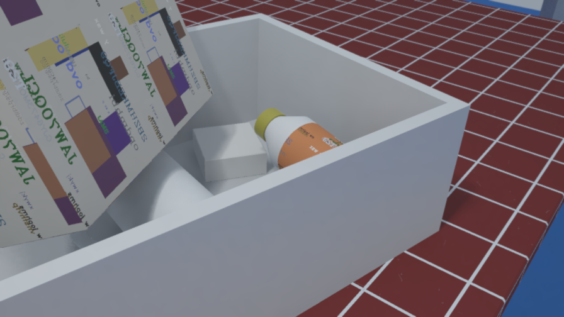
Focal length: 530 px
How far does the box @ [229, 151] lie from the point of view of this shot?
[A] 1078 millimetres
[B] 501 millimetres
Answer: B
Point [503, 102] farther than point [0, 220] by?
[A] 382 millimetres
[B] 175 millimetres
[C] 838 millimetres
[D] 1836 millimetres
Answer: A
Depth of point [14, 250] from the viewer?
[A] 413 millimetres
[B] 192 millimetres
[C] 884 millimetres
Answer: A
